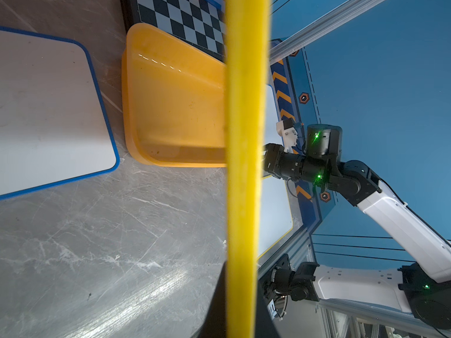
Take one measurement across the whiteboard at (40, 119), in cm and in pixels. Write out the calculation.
Actual size ≈ 21.2 cm
Edge pixels: (40, 34), (40, 188)
Size in the image = 188 − 34 = 154 px
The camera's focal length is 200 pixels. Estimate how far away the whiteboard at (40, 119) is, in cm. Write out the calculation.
Distance from the camera = focal length × actual size ÷ size in the image = 200 × 21.2 ÷ 154 = 27.5 cm
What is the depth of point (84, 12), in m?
0.344
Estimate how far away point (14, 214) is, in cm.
24.6
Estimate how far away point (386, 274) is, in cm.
44.3
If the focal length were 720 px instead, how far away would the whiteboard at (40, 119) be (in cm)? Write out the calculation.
Distance from the camera = focal length × actual size ÷ size in the image = 720 × 21.2 ÷ 154 = 99.1 cm
